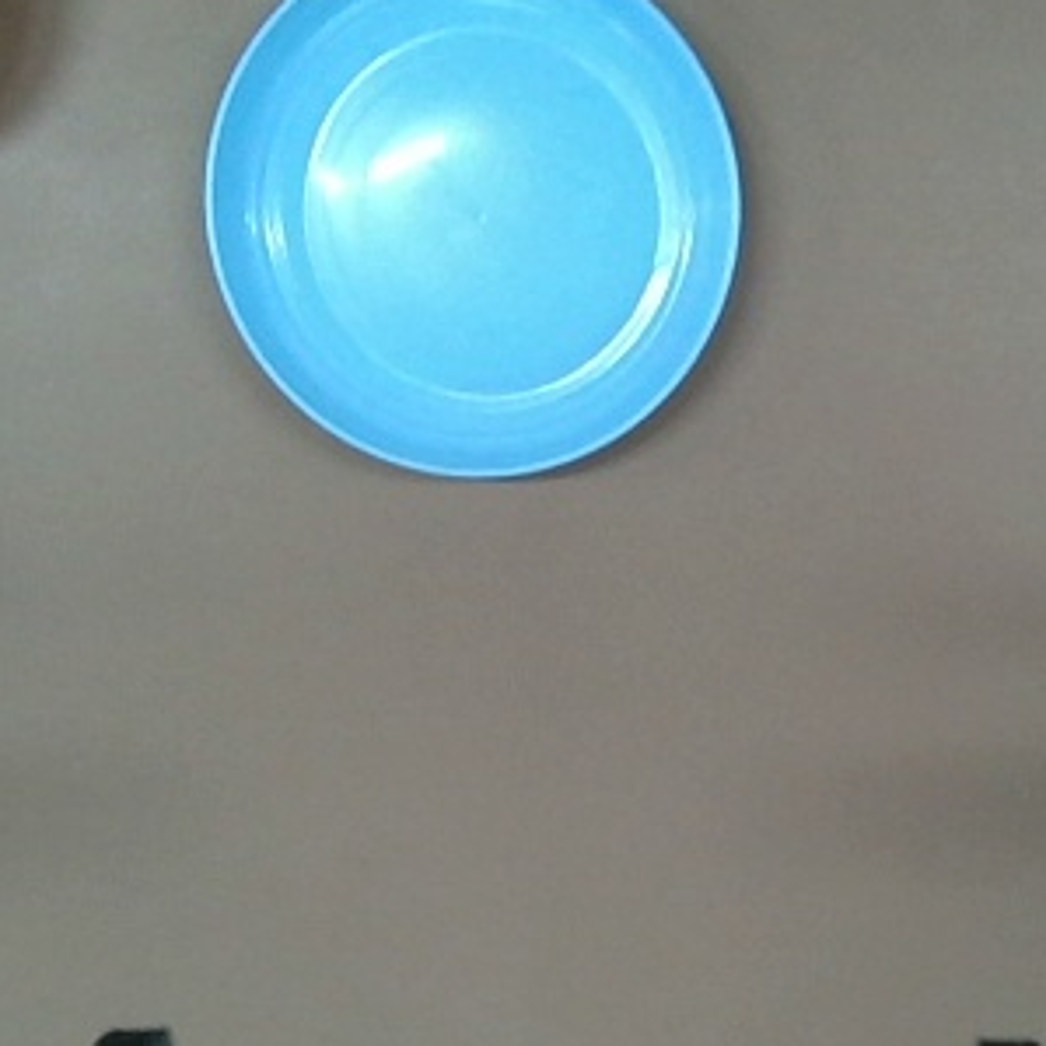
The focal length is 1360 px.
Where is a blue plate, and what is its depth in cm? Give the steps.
Location: (470, 145)
Opposite edges: (208, 202), (739, 202)
Size in pixels = 739 - 208 = 531 px
Physical size: about 19.8 cm
Depth = focal length * physical size / size in pixels = 1360 * 19.8 / 531 = 50.7 cm
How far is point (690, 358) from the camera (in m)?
0.515
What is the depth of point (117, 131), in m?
0.517
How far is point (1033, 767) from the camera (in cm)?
56.9
